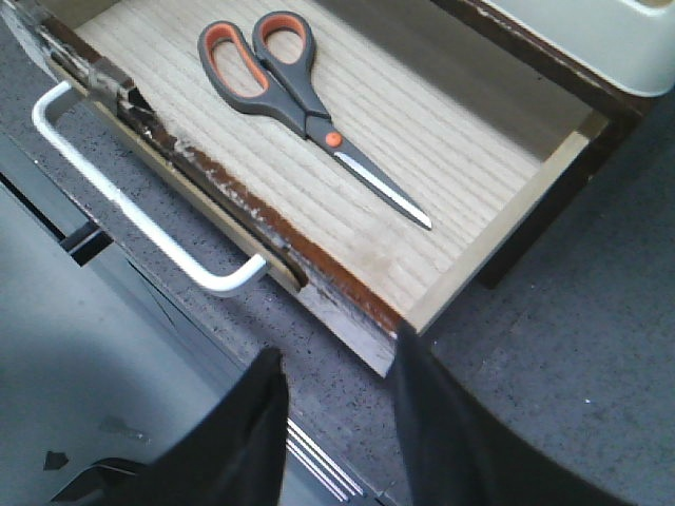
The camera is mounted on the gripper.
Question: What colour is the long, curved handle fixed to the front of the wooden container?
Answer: White.

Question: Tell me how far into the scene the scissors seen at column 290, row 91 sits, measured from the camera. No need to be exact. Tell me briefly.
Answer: It's about 327 mm away.

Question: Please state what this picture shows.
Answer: The picture shows a pair of scissors lying in an open wooden container, with the dark fingers of a gripper in the foreground.

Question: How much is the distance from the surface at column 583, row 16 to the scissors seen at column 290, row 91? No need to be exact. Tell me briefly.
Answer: Best guess: 169 mm.

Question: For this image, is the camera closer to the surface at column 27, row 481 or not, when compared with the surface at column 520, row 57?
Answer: No.

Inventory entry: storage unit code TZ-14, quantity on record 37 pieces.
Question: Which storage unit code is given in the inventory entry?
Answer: The storage unit code given is TZ-14.

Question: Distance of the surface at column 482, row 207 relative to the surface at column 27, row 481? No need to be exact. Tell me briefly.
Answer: Approximately 1217 mm.

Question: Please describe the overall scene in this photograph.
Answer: A shallow, open wooden container with a handle on its worn front edge rests on a dark speckled surface, and a pair of scissors lies inside it. Part of a pale, smooth object is visible at the upper right, and a glossy grey-blue area occupies the lower left. Two dark, blurred gripper fingers extend into view from the bottom edge.

